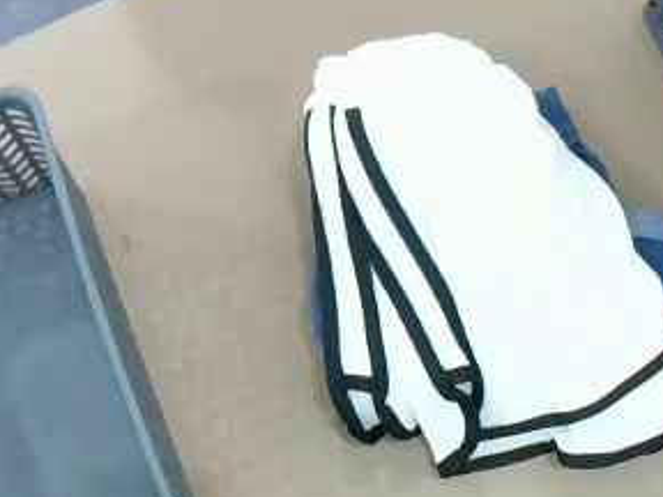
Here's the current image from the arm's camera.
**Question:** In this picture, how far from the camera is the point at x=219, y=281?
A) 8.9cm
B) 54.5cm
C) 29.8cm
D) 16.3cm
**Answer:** B

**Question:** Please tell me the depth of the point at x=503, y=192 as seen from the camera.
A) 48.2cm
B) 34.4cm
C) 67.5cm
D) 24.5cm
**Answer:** A

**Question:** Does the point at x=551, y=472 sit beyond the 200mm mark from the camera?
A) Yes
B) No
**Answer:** A

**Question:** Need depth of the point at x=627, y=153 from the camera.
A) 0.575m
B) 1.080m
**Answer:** A

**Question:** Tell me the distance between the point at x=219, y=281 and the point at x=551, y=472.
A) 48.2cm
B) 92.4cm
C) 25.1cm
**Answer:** C

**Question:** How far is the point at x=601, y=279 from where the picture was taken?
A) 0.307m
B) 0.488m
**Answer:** B

